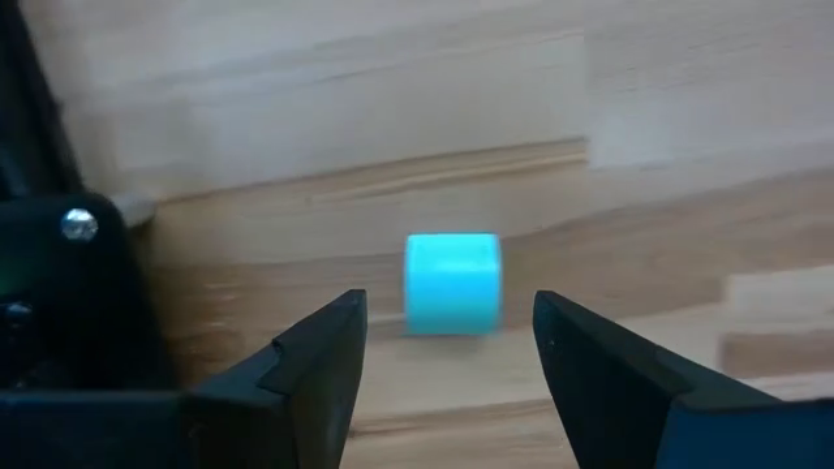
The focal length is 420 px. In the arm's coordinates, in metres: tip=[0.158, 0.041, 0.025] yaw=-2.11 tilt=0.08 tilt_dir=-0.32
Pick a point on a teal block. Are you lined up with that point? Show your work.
Teal block: pixel (454, 282)
Where the gripper would land: (454, 281)
Gap right in the picture ≈ 0.000 m
Gap up in the picture ≈ 0.000 m
Picture right, in the arm's axes = (cos(yaw), sin(yaw)) = (cos(-2.11), sin(-2.11)) = (-0.513, -0.858)
Picture up, in the arm's axes = (-sin(yaw), cos(yaw)) = (0.858, -0.513)
Move = gap right × picture right + gap up × picture up = 0.000 × (-0.513, -0.858) + 0.000 × (0.858, -0.513) = (0.000, 0.000) m
New position = tip + move = (0.158, 0.041) + (0.000, 0.000) = (0.158, 0.041) m
Length of the move = √(0.000² + 0.000²) = 0.000 m
Lined up (within 0.02 m)? 0.000 < 0.02, so yes
